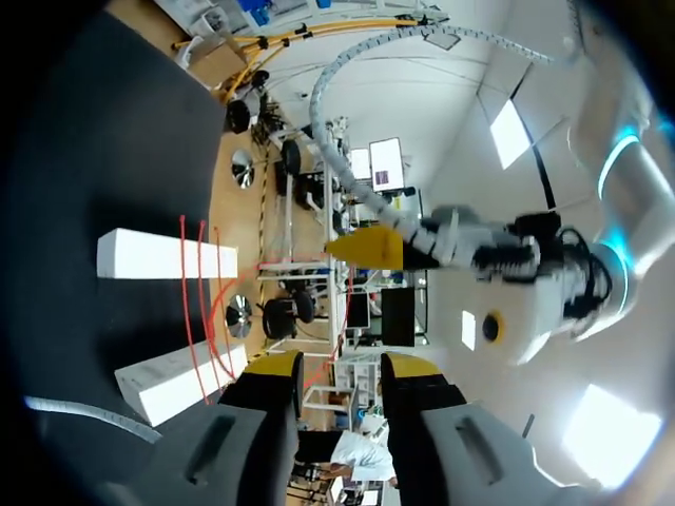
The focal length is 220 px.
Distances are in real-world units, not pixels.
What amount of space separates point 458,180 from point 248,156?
132.93 inches

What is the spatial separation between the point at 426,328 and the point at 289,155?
18.634 feet

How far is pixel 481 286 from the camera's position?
2760 mm

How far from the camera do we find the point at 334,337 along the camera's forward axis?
184.4cm

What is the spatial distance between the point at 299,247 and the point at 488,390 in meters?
3.40

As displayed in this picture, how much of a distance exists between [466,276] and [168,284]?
12.790 feet

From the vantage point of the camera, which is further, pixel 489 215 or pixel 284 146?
pixel 489 215

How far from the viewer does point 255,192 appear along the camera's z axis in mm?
2022

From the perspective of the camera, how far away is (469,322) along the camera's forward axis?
311.9 cm

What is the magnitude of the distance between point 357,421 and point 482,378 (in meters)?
1.90

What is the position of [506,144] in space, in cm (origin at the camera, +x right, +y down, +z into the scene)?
(173.8, -119.7, 165.5)

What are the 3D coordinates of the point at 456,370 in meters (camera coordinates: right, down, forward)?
(2.169, 2.165, 3.473)

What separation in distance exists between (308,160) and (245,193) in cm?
196.2

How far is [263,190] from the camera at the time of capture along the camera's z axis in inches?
84.79

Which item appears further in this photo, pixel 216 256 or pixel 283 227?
pixel 283 227

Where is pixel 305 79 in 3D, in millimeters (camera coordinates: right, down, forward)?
(-421, -1992, 1874)

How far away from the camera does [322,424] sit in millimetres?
3351

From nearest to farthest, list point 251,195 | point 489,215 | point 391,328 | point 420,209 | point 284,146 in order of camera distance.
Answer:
1. point 284,146
2. point 251,195
3. point 391,328
4. point 489,215
5. point 420,209

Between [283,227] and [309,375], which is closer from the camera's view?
[283,227]

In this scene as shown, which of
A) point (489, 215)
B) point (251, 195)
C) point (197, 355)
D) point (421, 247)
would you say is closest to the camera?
point (421, 247)

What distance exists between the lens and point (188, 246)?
0.981 feet

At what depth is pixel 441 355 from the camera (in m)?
4.31

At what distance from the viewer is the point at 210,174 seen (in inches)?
18.48
